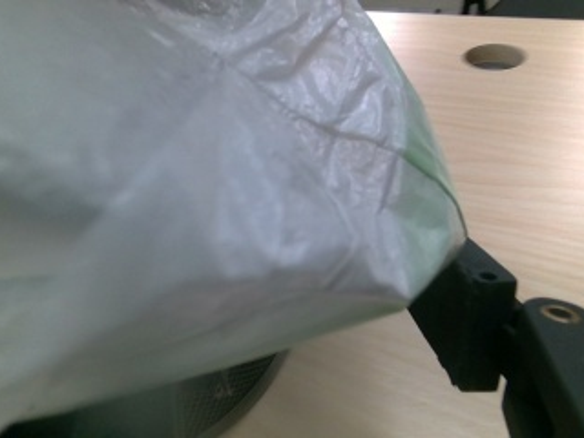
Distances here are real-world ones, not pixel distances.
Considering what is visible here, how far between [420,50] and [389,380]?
31.7 cm

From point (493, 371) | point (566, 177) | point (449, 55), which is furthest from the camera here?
point (449, 55)

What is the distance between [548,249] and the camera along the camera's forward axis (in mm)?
210

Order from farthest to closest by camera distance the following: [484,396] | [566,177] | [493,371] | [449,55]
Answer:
1. [449,55]
2. [566,177]
3. [484,396]
4. [493,371]

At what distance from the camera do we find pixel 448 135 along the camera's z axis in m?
0.285

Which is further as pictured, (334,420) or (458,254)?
(334,420)

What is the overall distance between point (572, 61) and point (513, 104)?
0.267 ft

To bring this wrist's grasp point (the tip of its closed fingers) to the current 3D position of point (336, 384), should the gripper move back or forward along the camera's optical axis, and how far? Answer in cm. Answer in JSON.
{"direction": "forward", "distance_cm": 6.6}

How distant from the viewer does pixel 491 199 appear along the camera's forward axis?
23.9 cm

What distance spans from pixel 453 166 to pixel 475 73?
123 mm

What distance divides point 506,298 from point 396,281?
2.0 cm

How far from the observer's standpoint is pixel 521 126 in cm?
28.0

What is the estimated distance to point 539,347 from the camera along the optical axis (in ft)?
0.199

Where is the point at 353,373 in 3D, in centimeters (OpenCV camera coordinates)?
(2.8, 7.0, 18.0)

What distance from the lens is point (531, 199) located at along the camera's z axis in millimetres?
234

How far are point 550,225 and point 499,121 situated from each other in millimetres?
100

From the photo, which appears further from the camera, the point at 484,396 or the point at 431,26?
the point at 431,26

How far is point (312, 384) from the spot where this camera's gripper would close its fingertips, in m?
0.095

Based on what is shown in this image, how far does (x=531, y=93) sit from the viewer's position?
0.304 meters

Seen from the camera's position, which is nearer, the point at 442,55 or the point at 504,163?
the point at 504,163

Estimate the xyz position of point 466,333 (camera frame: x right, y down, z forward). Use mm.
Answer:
(33, 22, 75)

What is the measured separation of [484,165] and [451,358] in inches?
8.36

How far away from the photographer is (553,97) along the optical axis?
29.6 cm

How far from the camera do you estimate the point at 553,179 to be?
0.795 ft

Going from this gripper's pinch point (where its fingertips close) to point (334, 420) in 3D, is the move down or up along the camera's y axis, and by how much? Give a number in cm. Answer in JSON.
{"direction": "down", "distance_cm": 7.8}

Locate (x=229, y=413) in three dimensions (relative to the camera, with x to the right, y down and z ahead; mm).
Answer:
(-28, 86, 173)

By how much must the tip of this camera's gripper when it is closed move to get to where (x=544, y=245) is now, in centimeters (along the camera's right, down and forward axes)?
(12.7, 0.6, 10.0)
